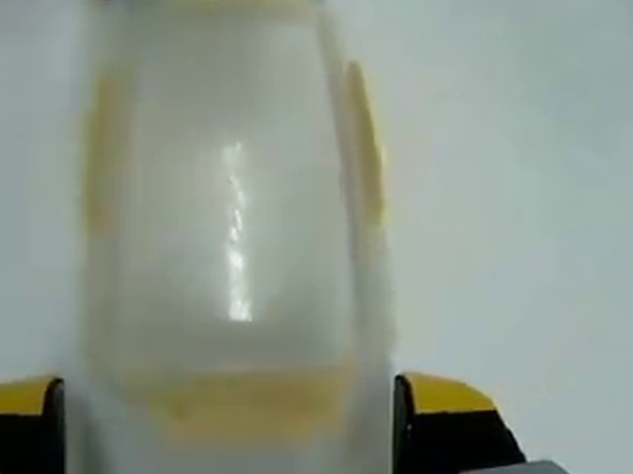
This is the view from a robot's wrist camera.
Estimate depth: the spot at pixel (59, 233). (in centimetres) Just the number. 13.5
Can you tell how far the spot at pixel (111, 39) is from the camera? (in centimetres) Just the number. 16.0
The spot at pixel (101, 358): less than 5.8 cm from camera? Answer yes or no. no
